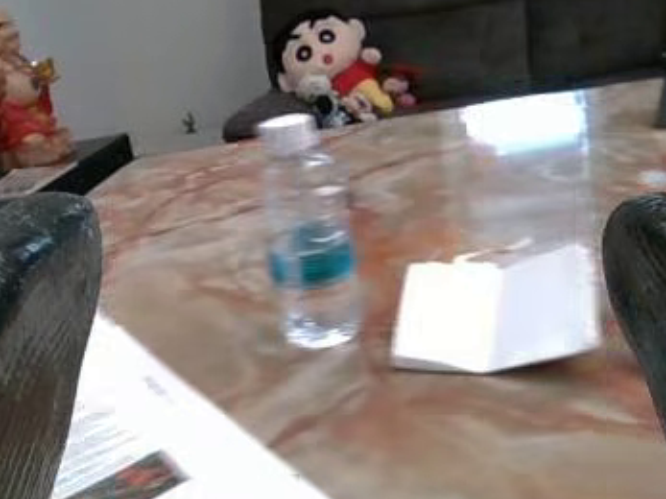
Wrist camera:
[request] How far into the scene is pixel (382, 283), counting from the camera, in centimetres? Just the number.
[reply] 52.3
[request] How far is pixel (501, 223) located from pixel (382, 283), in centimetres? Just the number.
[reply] 12.0
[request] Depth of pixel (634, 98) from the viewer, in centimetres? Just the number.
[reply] 87.3
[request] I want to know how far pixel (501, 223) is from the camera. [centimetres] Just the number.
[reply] 59.1
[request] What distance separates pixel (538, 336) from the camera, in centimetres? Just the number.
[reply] 39.8
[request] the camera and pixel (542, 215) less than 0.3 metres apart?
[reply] no
